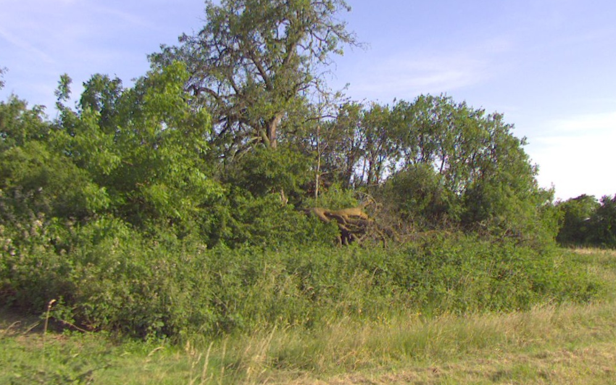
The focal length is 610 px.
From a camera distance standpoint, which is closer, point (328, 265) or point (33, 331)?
point (33, 331)

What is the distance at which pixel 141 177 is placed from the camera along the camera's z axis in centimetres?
1654

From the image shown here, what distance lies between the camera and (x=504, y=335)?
10.9 metres

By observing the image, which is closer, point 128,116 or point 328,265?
point 328,265

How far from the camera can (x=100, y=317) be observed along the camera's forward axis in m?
10.0

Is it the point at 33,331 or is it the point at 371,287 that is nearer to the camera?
the point at 33,331

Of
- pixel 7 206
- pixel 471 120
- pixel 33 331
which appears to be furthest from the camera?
pixel 471 120

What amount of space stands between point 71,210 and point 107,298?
6.43 m

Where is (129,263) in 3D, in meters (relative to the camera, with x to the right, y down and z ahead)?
(-3.16, 1.20, 10.63)

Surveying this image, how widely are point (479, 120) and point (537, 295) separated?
19232 mm

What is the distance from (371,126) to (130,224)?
19.3 metres

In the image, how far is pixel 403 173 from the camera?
109 feet

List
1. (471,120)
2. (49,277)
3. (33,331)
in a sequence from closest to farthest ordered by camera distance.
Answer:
1. (33,331)
2. (49,277)
3. (471,120)

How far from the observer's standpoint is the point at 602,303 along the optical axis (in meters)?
14.8

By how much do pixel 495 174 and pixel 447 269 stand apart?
17745 mm

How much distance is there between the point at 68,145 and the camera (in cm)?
1567

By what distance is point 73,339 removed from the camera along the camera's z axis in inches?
370

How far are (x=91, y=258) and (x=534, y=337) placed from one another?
8416 mm

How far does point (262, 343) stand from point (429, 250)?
8.69 m

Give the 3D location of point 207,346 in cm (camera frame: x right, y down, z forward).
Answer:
(-158, 234, 945)

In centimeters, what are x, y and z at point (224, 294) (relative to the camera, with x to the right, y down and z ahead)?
(-149, 176, 1080)

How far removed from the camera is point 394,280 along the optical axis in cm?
1396

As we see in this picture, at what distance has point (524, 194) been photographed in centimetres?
3114
